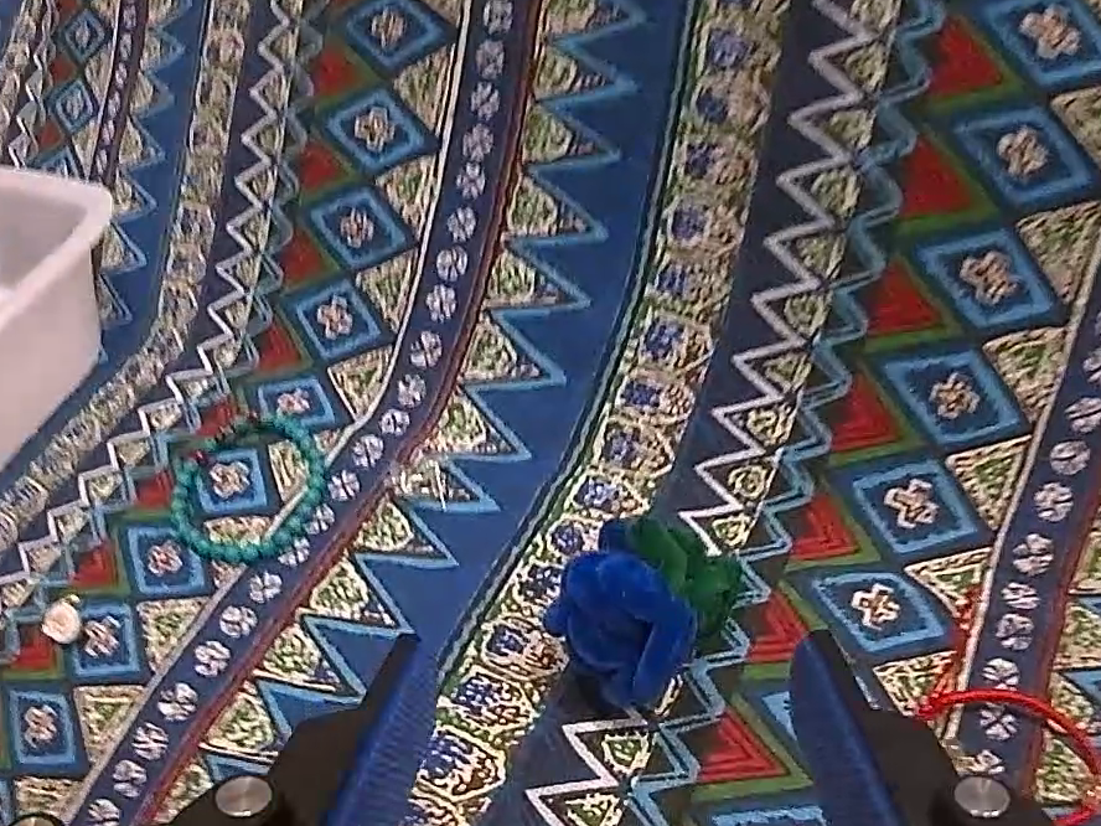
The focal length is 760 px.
- Looking at the blue flower located at (618, 615), how wide is it? Reply in plain English.
- I'd put it at 3.6 cm.
- Work out how far the patterned cloth is from the camera's viewpoint. Reply in plain English.
- Approximately 19.5 cm.
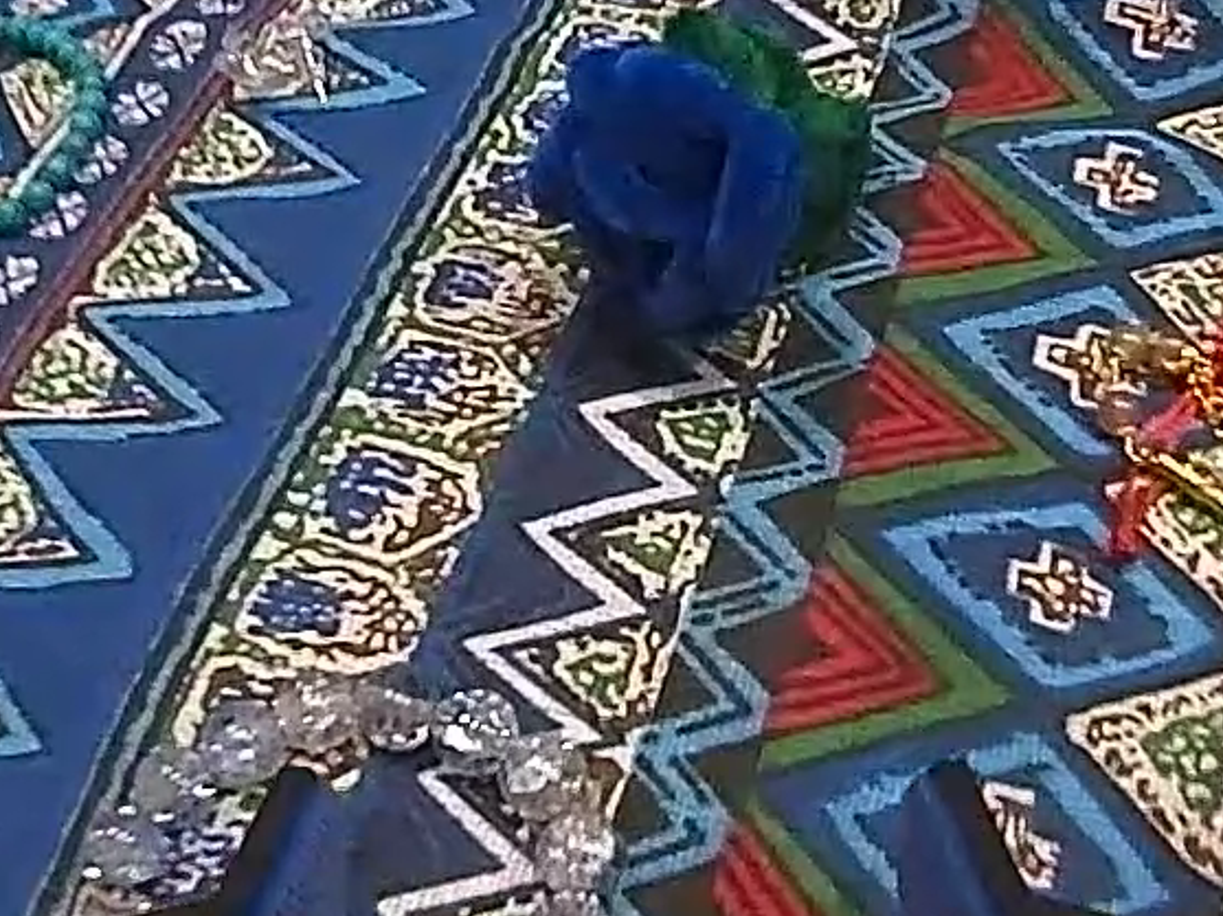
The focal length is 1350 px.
- Looking at the blue fabric flower, how wide is it? Reply in plain English.
- I'd put it at 3.4 cm.
- Work out how far the blue fabric flower is from the camera's viewpoint. Reply in plain English.
- Approximately 15.7 cm.
